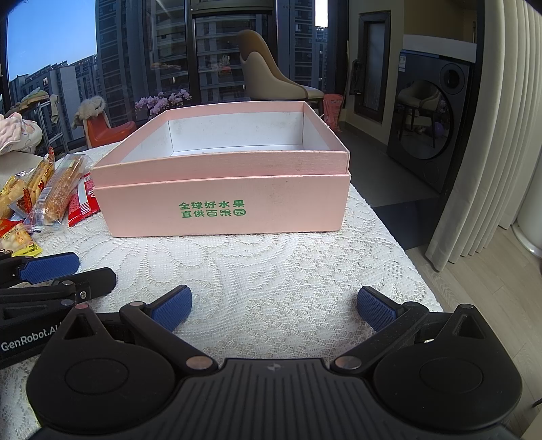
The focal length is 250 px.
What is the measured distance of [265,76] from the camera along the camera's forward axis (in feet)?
4.655

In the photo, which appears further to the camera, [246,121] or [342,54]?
[342,54]

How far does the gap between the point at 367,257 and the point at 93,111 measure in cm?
194.9

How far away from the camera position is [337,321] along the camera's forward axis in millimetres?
135

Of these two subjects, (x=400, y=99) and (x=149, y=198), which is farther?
(x=400, y=99)

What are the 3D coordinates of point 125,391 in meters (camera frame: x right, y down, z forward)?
(-0.032, 0.035, 0.040)

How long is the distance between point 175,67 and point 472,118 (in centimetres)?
235.7

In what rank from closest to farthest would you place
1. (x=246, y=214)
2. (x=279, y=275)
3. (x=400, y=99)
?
(x=279, y=275), (x=246, y=214), (x=400, y=99)

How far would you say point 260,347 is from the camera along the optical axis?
0.404 ft

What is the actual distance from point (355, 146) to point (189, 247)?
6.298 ft

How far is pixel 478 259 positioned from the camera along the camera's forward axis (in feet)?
2.876

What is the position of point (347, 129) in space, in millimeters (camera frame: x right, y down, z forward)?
(712, -947, 2187)

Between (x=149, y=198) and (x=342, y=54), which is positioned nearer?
(x=149, y=198)

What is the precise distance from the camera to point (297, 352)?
121mm

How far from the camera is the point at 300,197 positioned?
0.182 m

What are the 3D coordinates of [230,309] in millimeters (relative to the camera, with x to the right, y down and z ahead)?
(-24, 47, 140)

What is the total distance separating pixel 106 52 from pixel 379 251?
2791 millimetres

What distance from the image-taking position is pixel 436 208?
3.819ft

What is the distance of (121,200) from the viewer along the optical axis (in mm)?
174

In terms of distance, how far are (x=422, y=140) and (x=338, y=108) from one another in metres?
0.993

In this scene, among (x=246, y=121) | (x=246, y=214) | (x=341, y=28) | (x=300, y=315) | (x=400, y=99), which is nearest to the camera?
(x=300, y=315)

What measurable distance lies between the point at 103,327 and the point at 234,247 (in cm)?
12.7

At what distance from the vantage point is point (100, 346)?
0.172ft
